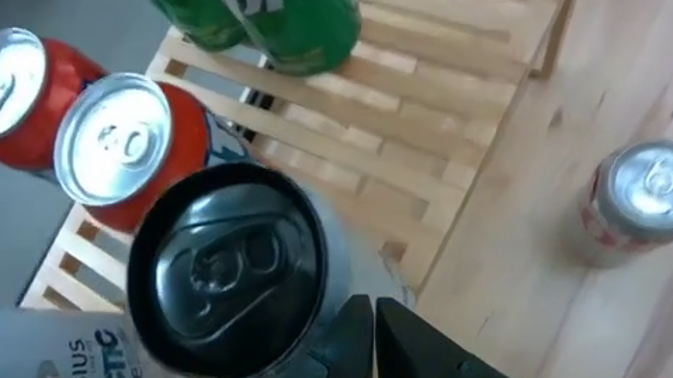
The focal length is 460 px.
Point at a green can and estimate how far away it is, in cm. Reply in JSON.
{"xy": [297, 13], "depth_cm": 23.0}
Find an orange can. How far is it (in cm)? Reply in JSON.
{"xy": [141, 134], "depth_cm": 16.8}
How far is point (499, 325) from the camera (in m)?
0.385
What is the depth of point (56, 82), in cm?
19.7
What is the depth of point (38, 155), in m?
0.204
